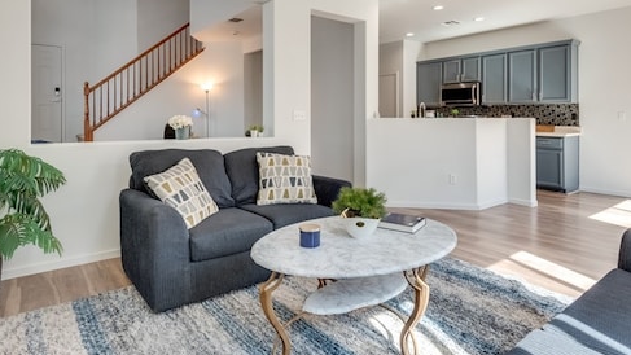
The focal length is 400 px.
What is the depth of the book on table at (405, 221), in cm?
221.7
